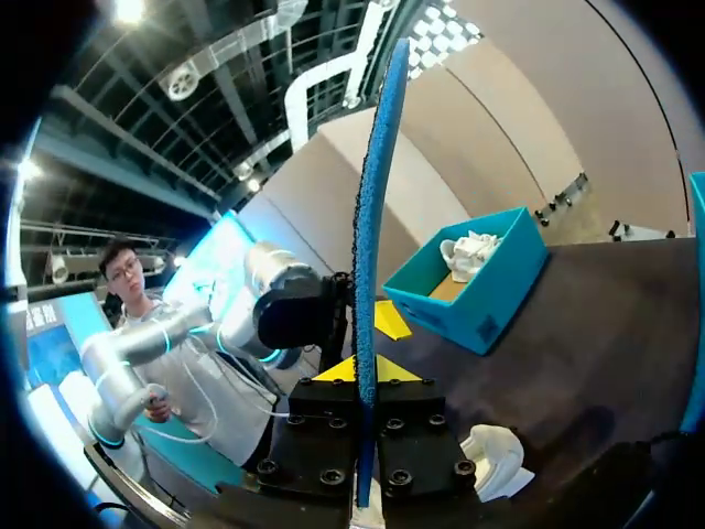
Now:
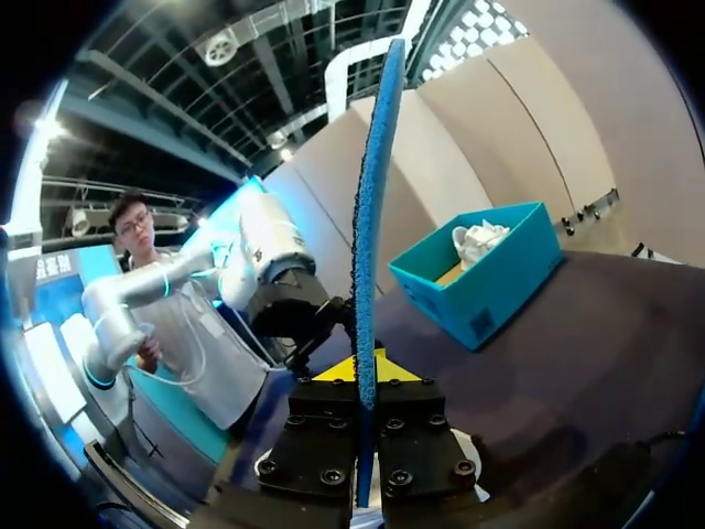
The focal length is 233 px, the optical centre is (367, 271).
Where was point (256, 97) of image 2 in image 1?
[219, 129]
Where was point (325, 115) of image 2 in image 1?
[288, 141]
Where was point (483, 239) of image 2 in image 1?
[472, 250]
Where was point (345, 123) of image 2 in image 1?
[315, 147]
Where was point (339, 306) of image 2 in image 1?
hidden
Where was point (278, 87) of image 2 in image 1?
[240, 117]
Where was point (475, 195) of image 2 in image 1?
[448, 204]
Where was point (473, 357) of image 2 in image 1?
[484, 361]
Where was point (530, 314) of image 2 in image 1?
[529, 312]
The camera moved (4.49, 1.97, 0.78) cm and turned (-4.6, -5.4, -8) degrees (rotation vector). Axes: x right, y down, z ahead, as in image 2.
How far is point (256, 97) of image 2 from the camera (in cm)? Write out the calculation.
Match in image 1: (219, 129)
Lens distortion: too large to triangulate
Depth ≈ 392.5 cm
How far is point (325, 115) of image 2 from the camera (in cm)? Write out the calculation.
Match in image 1: (288, 141)
Lens distortion: too large to triangulate
Depth ≈ 555.6 cm
